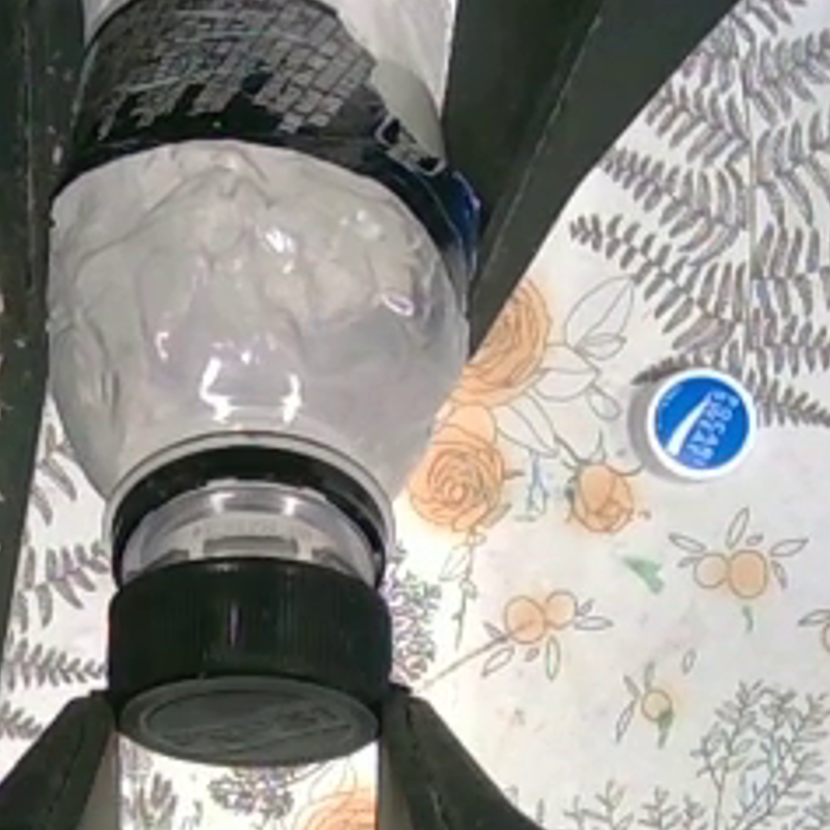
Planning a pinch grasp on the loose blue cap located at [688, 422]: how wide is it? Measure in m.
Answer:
0.029
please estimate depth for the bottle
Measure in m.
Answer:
0.152
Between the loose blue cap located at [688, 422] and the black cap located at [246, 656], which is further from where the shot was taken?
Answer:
loose blue cap
